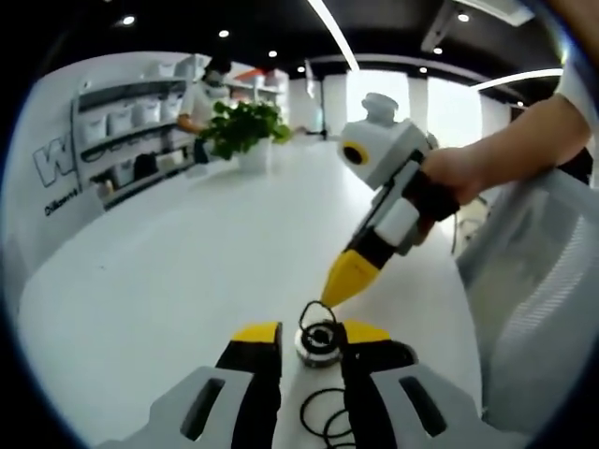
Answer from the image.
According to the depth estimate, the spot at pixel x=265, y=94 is 129.1 inches from the camera.
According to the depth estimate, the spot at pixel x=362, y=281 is 5.3 inches from the camera.
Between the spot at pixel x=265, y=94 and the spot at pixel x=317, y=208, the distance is 158.8 inches.
